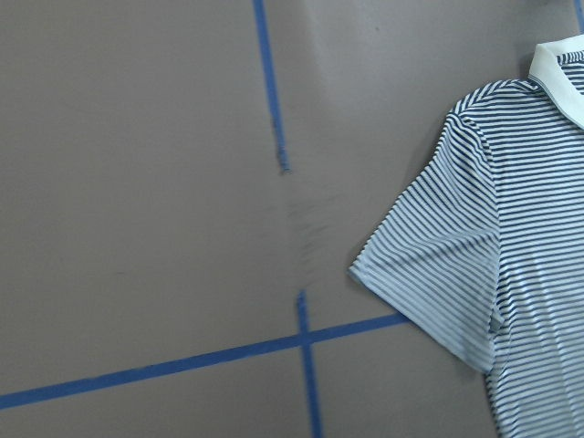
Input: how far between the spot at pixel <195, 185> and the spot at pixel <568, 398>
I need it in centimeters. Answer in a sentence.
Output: The estimated distance from the spot at pixel <568, 398> to the spot at pixel <195, 185> is 42.2 centimeters.
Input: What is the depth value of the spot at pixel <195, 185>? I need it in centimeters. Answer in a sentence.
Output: From the lens, the spot at pixel <195, 185> is about 36.0 centimeters away.
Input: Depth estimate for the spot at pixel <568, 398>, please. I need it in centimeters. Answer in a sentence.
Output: The spot at pixel <568, 398> sits 42.5 centimeters from the camera.
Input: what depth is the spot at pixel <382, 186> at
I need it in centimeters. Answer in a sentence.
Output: The distance from the camera to the spot at pixel <382, 186> is 40.6 centimeters.
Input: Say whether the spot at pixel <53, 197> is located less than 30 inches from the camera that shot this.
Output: yep
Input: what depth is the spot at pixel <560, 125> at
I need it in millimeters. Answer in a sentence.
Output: Looking through the camera, the spot at pixel <560, 125> is about 469 millimeters away.
